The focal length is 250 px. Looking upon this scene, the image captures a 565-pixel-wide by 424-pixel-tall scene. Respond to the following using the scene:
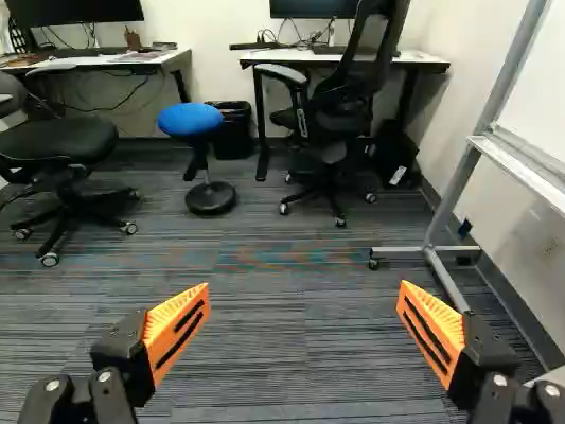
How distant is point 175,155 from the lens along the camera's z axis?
7.737ft

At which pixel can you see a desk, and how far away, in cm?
(109, 60), 156.9 cm

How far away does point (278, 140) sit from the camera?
237.8 centimetres

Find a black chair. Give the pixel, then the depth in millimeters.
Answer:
(50, 146), 1166 millimeters

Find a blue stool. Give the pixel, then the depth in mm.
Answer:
(191, 120), 1312 mm

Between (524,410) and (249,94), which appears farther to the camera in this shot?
(249,94)

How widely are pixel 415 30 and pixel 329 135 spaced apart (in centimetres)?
129.8

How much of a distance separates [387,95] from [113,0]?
6.325 feet

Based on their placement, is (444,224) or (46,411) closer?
(46,411)

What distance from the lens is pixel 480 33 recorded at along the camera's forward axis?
1289 millimetres

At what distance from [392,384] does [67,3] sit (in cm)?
261.4

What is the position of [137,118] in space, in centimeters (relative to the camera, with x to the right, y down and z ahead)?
(-122.7, -79.0, 228.3)

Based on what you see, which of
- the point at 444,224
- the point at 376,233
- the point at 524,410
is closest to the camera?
the point at 524,410

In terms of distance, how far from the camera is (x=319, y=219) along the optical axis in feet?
5.185

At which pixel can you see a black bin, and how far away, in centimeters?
(233, 129), 210.3 centimeters

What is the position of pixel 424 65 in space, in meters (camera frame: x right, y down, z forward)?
(0.855, -0.880, 1.532)

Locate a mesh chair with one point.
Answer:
(331, 115)

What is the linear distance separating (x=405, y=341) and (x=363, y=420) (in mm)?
341

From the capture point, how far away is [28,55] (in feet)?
5.839

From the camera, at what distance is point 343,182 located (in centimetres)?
193.7

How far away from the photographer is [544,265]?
87.3cm

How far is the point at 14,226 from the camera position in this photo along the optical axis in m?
1.462
